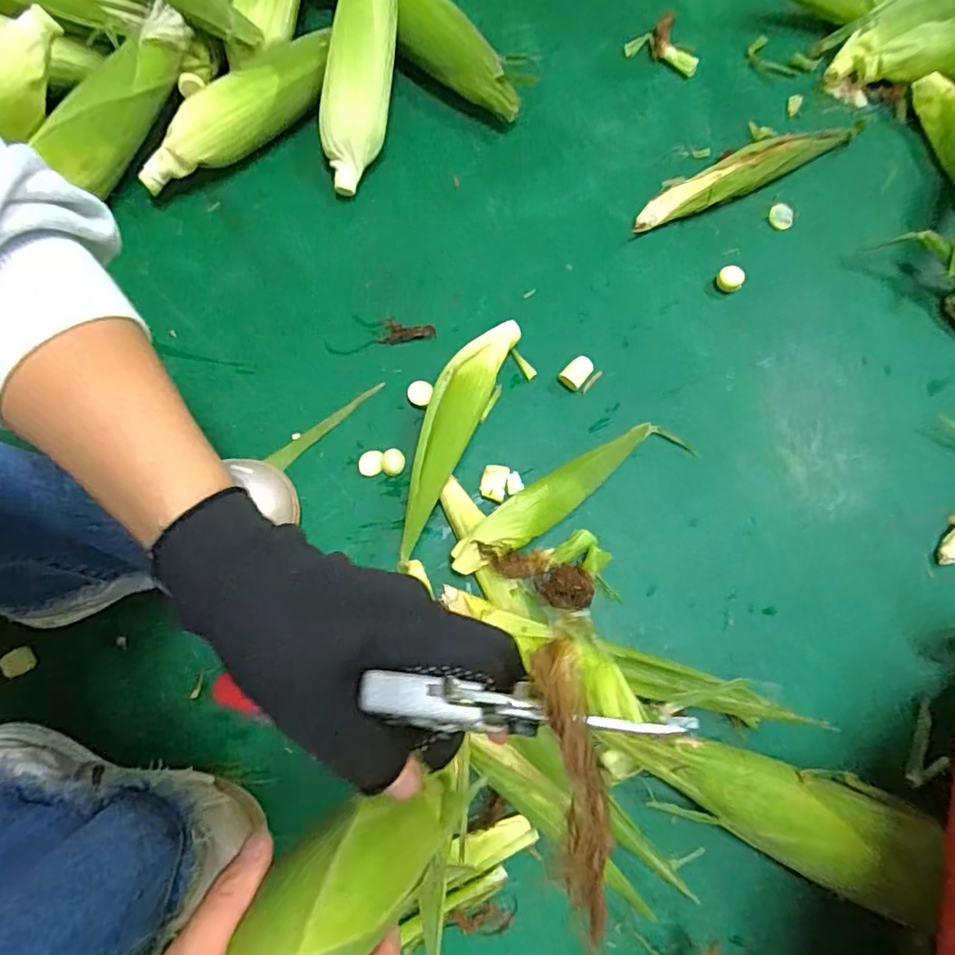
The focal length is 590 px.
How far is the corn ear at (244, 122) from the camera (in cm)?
59.4
